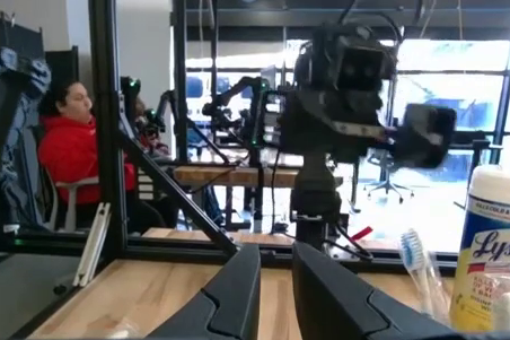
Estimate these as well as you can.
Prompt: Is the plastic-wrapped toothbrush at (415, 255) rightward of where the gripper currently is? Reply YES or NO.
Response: YES

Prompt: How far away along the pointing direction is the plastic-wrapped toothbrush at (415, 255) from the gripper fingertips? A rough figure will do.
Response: approx. 0.14 metres

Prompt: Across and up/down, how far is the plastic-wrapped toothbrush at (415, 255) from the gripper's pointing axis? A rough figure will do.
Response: right by 0.11 metres, down by 0.08 metres

